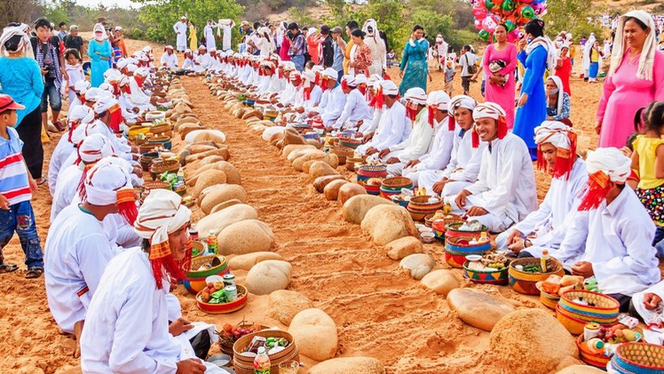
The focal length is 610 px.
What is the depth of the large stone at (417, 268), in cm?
532.8
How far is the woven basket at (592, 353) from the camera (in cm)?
373.6
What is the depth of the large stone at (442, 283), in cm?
494.5
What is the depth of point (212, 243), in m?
5.56
